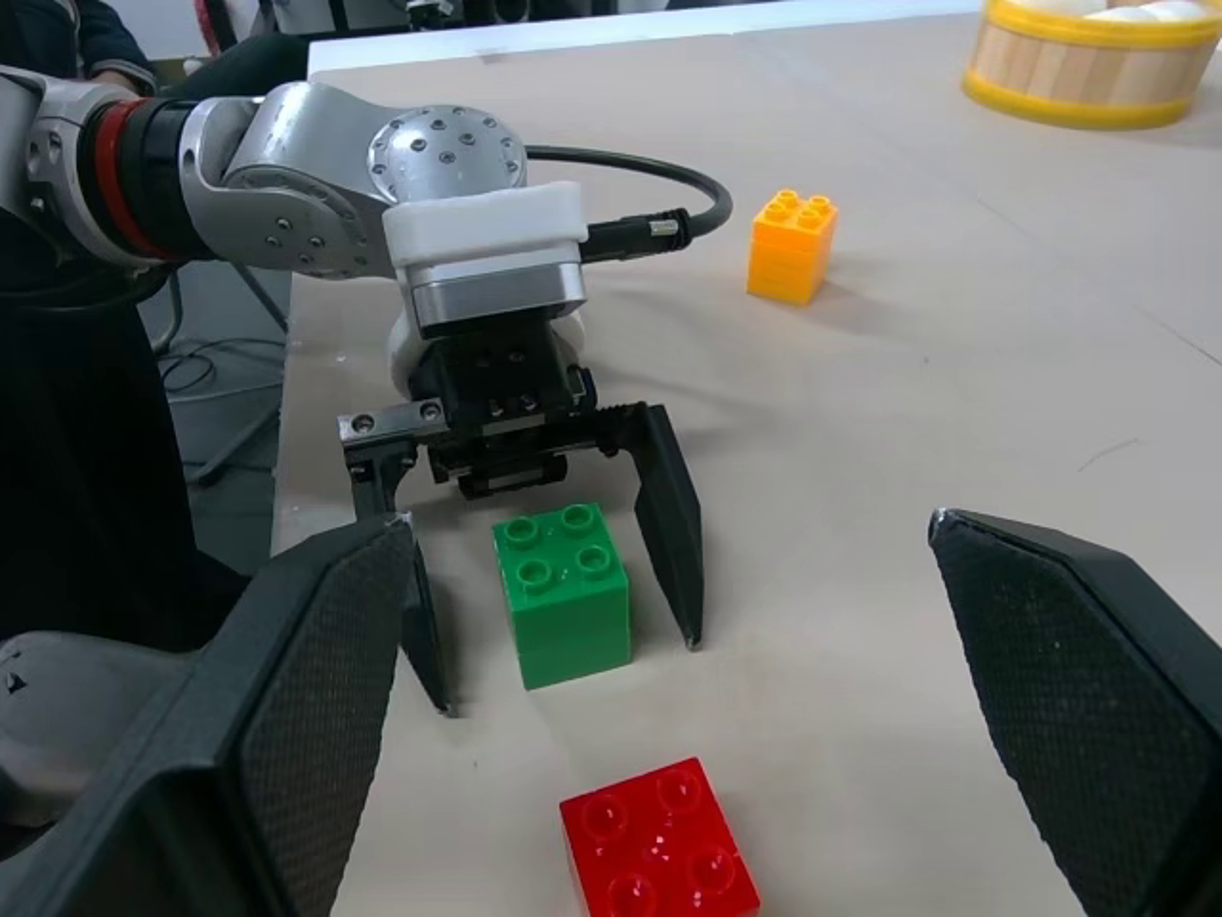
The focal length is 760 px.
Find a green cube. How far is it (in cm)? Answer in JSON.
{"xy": [562, 568], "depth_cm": 19.1}
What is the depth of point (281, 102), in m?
0.256
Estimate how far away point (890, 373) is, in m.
0.312
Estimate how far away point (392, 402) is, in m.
0.306
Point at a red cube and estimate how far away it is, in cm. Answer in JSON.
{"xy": [652, 841], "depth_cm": 14.2}
